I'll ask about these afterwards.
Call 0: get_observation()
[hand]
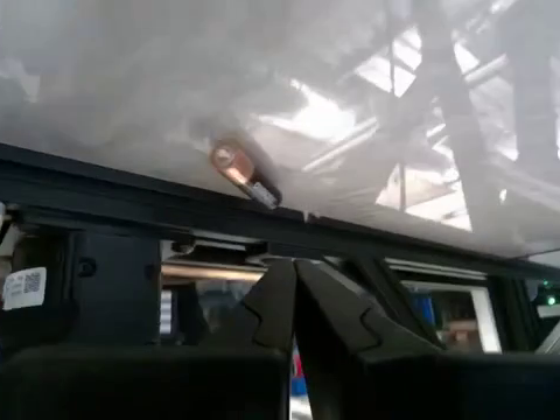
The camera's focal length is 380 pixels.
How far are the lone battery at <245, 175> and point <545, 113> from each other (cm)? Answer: around 10.3 centimetres
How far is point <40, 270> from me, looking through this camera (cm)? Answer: around 12.7 centimetres
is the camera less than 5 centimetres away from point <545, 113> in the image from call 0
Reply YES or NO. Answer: NO
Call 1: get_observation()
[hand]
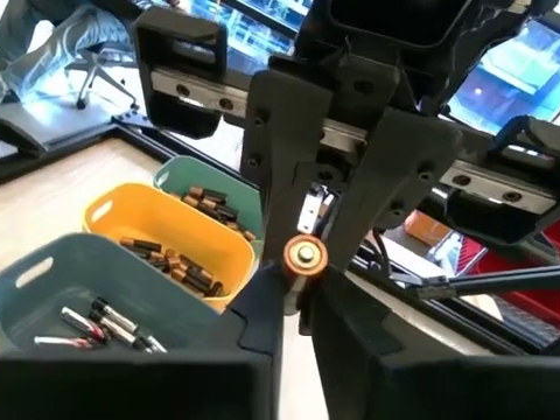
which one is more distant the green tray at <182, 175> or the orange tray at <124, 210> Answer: the green tray
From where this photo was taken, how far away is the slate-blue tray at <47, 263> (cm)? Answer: around 27.2 centimetres
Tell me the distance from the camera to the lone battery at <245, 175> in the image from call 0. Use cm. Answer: around 13.6 centimetres
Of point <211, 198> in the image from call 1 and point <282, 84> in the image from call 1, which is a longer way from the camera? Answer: point <211, 198> in the image from call 1
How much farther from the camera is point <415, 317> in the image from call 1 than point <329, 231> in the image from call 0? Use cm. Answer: 32.4 centimetres
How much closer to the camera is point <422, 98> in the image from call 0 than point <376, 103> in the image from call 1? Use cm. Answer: 2.1 centimetres
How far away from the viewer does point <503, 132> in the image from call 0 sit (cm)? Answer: around 14.3 centimetres
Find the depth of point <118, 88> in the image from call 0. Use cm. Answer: around 9.5 centimetres
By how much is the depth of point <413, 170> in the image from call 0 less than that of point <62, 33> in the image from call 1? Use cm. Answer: 183.3 centimetres
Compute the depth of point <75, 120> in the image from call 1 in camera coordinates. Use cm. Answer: around 216.1 centimetres
